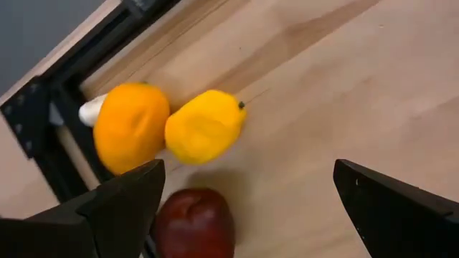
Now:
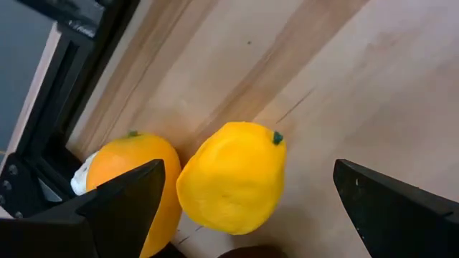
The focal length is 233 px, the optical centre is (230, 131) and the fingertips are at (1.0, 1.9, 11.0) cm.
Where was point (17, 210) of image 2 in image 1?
[19, 122]
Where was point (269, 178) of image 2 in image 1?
[231, 123]
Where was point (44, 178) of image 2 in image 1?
[57, 101]
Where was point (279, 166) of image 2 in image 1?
[238, 121]
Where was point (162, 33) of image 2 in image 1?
[184, 27]
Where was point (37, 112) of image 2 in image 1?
[73, 53]
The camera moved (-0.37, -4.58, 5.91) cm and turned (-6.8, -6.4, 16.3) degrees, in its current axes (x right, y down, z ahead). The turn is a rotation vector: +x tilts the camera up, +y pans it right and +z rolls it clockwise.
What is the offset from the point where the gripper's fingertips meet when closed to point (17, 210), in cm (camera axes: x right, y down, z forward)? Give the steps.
Match in image 1: (19, 122)
Lens distortion: small
With the camera's turn undone = (19, 122) rotated by (6.8, 6.4, -16.3) degrees = (64, 148)
Shift in y = 148 - 210 = -62 px
Pixels from centre = 148 - 131 = 17 px
Depth = (focal length * move down - pixels from centre * move ahead) / shift = (233 * (-4.58) - 17 * 5.91) / (-62) = (-1067.14 - 100.47) / (-62) = -1167.61 / (-62) = 18.8 cm
Right of the camera: about -17.4 cm
Down from the camera: about 6.5 cm
Offset = (right, down, depth) - fingertips = (-17.4, 6.5, 18.8) - (1.0, 1.9, 11.0) = (-18.4, 4.6, 7.8) cm
If I closed now, would that point be between the fingertips? no
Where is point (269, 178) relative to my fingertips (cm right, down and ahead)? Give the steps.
Match in image 1: (231, 123)
Lens distortion: small
With the camera's turn undone = (231, 123) rotated by (6.8, 6.4, -16.3) degrees = (251, 92)
Shift in y = 92 - 178 = -86 px
Pixels from centre = 92 - 131 = -39 px
Depth = (focal length * move down - pixels from centre * move ahead) / shift = (233 * (-4.58) - (-39) * 5.91) / (-86) = (-1067.14 - (-230.49)) / (-86) = -836.65 / (-86) = 9.7 cm
Right of the camera = (x - centre x) * depth / focal length = (269 - 230) * 9.7 / 233 = 1.6 cm
Down from the camera = (y - centre y) * depth / focal length = (178 - 131) * 9.7 / 233 = 2.0 cm
Offset = (right, down, depth) - fingertips = (1.6, 2.0, 9.7) - (1.0, 1.9, 11.0) = (0.6, 0.1, -1.3) cm
If I closed now, would that point be between the fingertips? yes
